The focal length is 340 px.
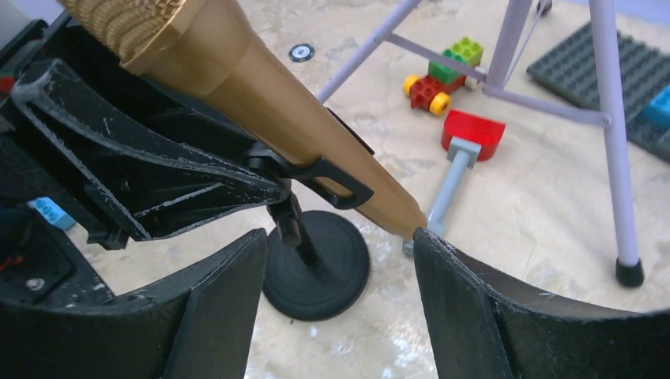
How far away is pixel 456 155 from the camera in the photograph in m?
0.37

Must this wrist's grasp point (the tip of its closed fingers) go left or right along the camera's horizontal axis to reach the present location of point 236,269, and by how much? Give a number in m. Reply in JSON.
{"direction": "left", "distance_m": 0.031}

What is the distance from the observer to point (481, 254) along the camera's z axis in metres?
0.34

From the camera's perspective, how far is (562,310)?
0.06 m

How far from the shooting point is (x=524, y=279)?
32.3 cm

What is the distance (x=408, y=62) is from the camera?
19.21 inches

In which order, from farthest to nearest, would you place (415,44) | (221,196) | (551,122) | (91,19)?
(551,122), (415,44), (221,196), (91,19)

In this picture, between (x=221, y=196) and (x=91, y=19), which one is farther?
(x=221, y=196)

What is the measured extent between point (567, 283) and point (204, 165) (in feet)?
1.08

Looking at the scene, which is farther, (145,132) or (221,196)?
(221,196)

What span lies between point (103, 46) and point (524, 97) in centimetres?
33.5

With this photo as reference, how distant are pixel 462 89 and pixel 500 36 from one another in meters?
0.12

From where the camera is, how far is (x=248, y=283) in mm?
119

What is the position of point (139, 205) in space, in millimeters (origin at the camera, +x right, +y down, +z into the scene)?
(-105, 6, 176)

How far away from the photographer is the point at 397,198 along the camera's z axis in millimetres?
210

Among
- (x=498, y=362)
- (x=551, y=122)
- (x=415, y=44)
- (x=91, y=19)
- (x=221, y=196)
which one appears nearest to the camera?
(x=498, y=362)

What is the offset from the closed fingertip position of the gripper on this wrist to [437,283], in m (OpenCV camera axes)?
(0.033, 0.003, -0.036)

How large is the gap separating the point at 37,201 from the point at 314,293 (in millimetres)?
374

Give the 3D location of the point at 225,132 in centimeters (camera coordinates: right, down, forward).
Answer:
(-6.5, -3.5, 19.3)

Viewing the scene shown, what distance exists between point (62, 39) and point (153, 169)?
65 millimetres

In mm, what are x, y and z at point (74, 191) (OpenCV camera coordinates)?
(-123, -1, 156)

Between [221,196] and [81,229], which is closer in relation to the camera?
[221,196]

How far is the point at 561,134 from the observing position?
1.303 feet

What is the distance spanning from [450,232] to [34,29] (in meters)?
0.34

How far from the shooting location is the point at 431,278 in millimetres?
119

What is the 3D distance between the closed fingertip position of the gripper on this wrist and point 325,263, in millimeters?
198

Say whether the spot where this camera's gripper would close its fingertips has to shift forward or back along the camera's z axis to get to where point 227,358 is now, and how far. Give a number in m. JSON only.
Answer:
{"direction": "back", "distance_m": 0.050}
